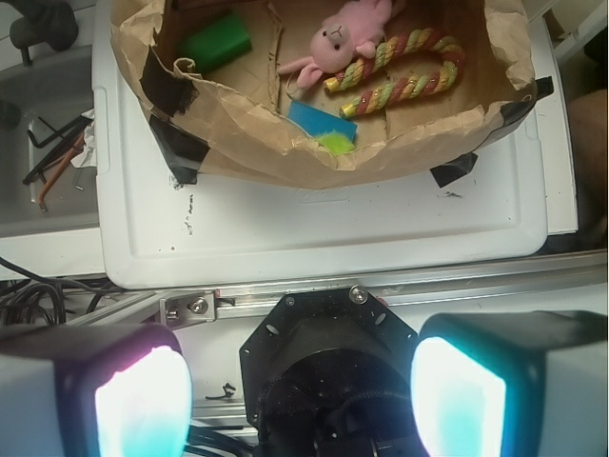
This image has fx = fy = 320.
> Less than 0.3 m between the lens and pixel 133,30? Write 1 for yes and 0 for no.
1
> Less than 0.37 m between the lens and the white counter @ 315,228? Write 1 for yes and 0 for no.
1
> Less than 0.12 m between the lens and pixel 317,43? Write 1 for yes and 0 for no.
0
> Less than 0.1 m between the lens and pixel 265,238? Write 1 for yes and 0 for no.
0
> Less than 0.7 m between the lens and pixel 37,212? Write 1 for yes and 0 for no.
1
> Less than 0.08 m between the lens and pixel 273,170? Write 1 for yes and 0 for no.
0
